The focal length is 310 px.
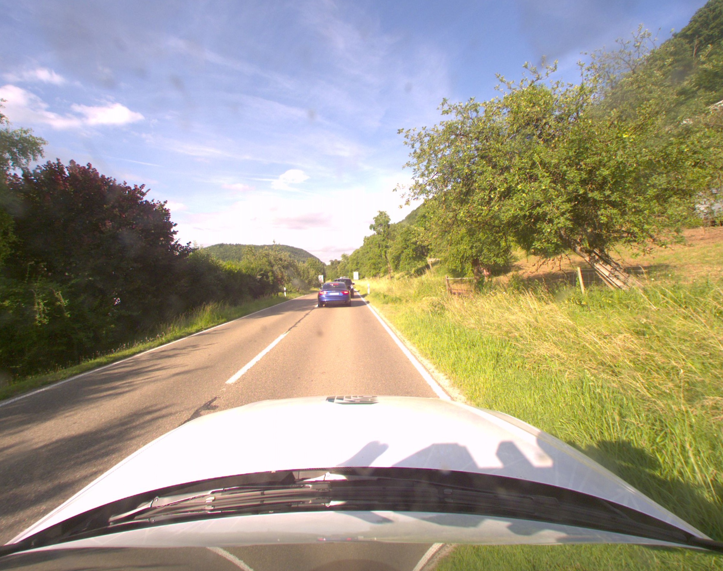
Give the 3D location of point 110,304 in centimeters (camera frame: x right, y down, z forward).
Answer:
(-935, 70, 1123)

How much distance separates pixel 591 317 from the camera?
634 centimetres

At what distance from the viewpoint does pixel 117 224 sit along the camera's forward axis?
37.8 ft

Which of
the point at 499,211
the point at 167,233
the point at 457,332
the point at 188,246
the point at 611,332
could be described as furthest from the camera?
the point at 188,246

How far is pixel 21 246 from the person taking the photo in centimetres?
1002

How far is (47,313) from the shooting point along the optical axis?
28.1 ft

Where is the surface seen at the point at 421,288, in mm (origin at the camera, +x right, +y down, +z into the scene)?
(3628, 159, 19263)

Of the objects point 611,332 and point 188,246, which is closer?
point 611,332

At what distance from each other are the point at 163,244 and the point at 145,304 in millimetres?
2933

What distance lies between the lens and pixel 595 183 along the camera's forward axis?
7446 millimetres

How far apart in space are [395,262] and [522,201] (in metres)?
32.1

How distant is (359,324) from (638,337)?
24.3ft

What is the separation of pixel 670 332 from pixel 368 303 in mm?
15340

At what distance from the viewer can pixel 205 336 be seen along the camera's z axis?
910 centimetres

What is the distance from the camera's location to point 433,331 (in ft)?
25.5

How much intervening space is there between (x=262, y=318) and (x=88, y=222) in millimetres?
7180

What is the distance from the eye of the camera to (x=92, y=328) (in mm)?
10355

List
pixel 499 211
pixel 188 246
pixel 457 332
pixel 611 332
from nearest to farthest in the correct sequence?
pixel 611 332 → pixel 499 211 → pixel 457 332 → pixel 188 246

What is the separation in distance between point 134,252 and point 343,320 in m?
8.32

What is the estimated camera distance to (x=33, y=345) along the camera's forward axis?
344 inches

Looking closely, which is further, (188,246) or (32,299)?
(188,246)

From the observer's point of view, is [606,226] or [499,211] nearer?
[499,211]

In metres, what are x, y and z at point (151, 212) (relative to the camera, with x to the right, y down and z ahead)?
(-9.17, -3.17, 13.15)
